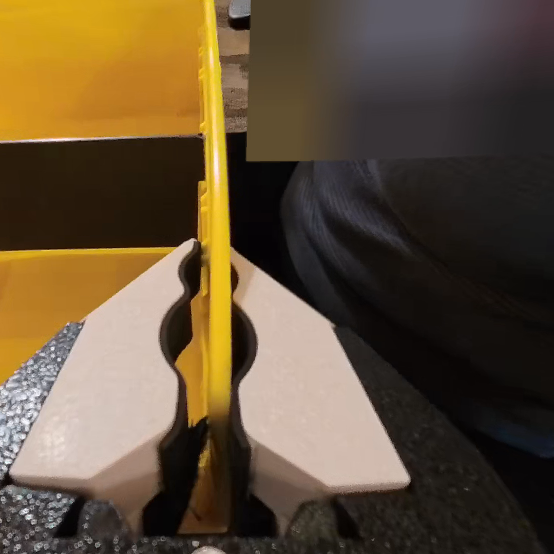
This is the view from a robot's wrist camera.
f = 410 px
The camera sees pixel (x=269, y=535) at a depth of 169 millimetres.
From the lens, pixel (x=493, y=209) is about 224 millimetres away.
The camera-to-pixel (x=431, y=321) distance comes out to 268 millimetres.
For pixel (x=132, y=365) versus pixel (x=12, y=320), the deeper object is pixel (x=12, y=320).
